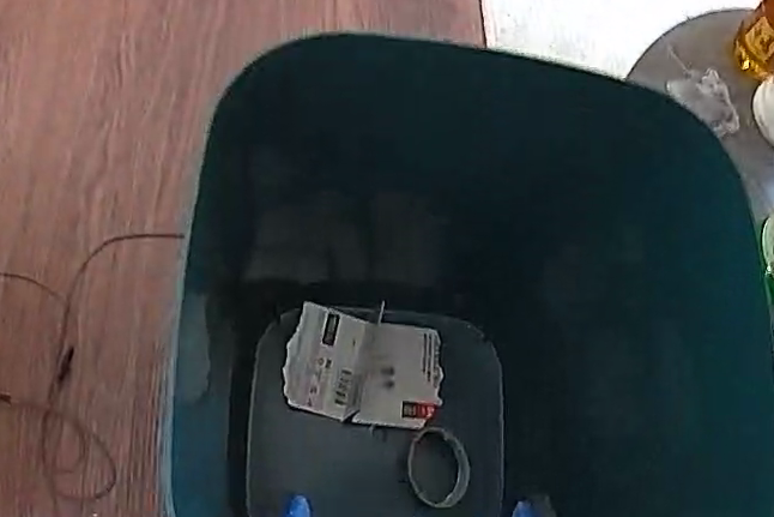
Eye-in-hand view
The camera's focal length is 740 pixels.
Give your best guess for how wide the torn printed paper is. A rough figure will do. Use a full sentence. The breadth of the torn printed paper is about 7 cm.
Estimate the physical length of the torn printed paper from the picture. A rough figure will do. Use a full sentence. In real life, the torn printed paper is about 11 cm long.
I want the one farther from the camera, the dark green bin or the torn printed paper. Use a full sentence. Between the dark green bin and the torn printed paper, the one lying at greater depth is the torn printed paper.
